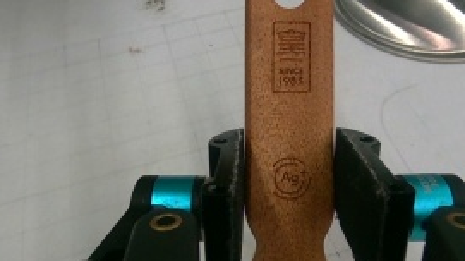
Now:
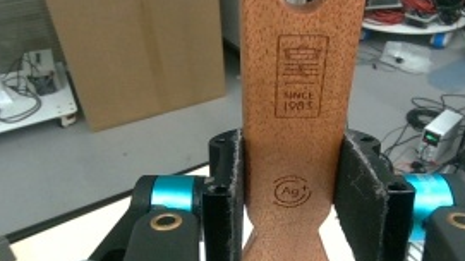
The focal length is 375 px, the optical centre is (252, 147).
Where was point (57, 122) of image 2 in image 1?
out of view
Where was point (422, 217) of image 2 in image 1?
on the gripper
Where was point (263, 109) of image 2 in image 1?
moved
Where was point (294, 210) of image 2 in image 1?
moved
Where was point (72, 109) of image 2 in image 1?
out of view
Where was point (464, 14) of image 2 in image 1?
out of view
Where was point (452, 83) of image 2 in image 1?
out of view
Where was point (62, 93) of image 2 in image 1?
out of view
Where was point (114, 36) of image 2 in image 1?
out of view
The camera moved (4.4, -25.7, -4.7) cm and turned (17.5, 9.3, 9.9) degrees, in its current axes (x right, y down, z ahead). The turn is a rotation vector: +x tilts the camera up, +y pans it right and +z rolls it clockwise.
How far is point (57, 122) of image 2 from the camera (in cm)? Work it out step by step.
In image 1: out of view, so can't triangulate
Depth ~ 188.2 cm
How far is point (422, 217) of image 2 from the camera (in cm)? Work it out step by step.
In image 1: it moves with the camera, so can't triangulate
Depth ~ 7.5 cm
